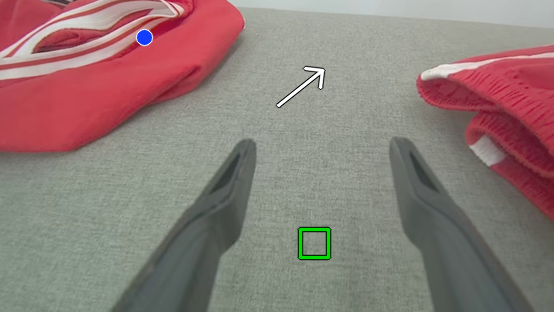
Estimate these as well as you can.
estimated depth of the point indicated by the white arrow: 27.8 cm.
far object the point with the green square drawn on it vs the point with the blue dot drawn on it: The point with the blue dot drawn on it.
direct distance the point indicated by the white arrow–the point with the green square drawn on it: 16.3 cm.
